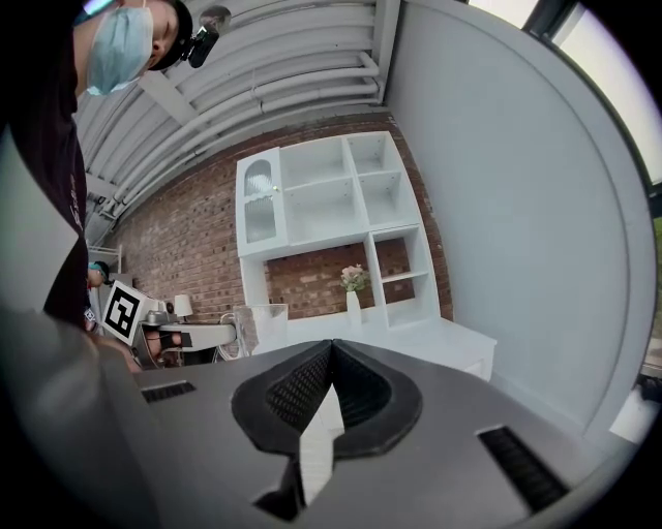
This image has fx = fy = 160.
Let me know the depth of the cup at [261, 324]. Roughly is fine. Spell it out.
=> twenty centimetres
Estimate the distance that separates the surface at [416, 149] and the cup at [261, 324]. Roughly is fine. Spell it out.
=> one hundred fifty-three centimetres
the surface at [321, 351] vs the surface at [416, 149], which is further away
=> the surface at [416, 149]
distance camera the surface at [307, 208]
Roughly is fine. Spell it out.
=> one hundred five centimetres
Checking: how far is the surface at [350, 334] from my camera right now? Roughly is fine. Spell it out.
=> seventy-seven centimetres
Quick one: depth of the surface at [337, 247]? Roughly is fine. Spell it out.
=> one hundred nine centimetres
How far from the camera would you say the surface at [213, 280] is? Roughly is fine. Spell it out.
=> one hundred fifteen centimetres
